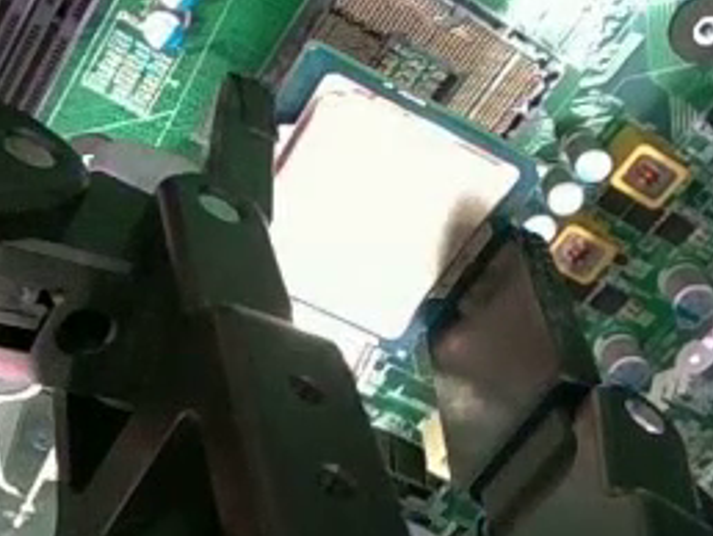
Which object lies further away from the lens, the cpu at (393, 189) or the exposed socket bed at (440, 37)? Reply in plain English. Measured from the camera, the farther of the cpu at (393, 189) and the exposed socket bed at (440, 37) is the exposed socket bed.
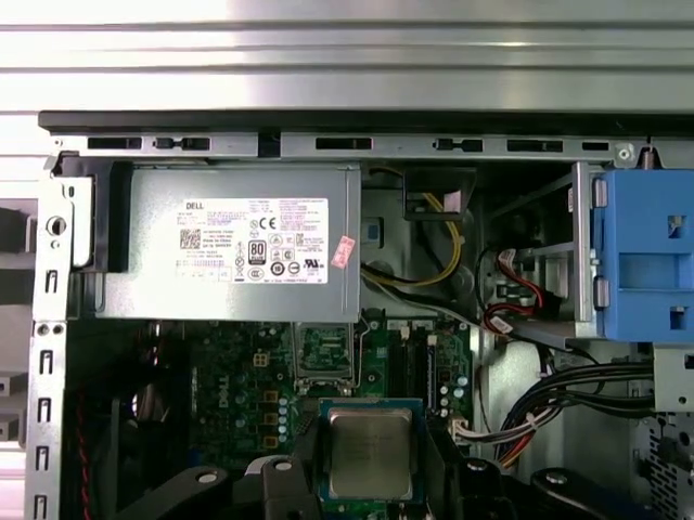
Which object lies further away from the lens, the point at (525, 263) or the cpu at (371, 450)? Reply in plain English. Measured from the camera, the farther of the point at (525, 263) and the cpu at (371, 450) is the point at (525, 263).
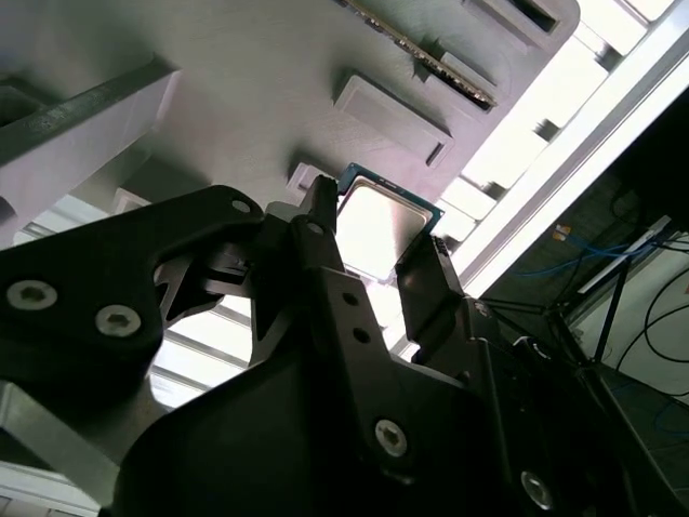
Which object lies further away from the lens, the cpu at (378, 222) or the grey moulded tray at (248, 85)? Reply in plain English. Measured from the camera, the farther of the cpu at (378, 222) and the grey moulded tray at (248, 85) is the grey moulded tray.
